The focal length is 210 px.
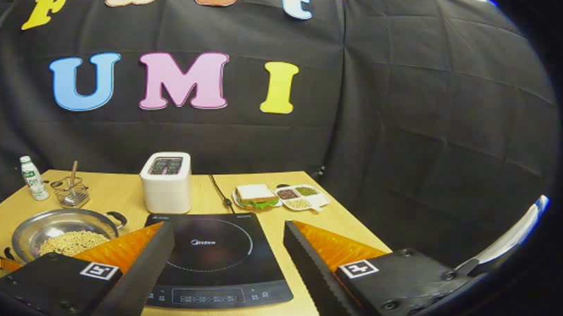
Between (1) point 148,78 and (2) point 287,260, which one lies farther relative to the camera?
(1) point 148,78

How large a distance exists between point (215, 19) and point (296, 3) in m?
0.47

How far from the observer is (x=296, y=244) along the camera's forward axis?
0.12 metres

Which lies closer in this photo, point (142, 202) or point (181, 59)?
point (142, 202)

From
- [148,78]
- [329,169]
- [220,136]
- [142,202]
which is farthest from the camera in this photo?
[329,169]

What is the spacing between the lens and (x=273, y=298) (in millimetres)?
289

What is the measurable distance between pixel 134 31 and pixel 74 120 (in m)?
0.55

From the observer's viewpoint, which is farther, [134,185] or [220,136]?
[220,136]

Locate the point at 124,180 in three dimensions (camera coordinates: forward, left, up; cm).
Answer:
(66.1, 60.9, -11.0)

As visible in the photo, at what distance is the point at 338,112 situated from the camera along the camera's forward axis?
1.16 metres

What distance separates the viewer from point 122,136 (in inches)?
29.63

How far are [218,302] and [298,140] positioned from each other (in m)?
0.97

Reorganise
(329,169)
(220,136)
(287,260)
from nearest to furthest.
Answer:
1. (287,260)
2. (220,136)
3. (329,169)

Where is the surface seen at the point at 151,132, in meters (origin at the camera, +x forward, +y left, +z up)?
(0.809, 0.575, 0.131)

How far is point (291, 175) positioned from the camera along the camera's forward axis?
3.112 feet

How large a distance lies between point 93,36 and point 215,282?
1115 millimetres

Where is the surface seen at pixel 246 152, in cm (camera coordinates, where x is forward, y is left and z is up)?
(103.4, 17.1, 3.3)

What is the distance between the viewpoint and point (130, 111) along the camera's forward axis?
729 millimetres

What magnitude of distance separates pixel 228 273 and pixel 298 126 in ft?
2.94

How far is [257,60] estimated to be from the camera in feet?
2.87

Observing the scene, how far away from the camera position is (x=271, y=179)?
0.87m

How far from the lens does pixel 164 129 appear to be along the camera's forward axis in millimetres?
830

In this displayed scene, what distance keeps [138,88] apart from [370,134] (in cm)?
113.8
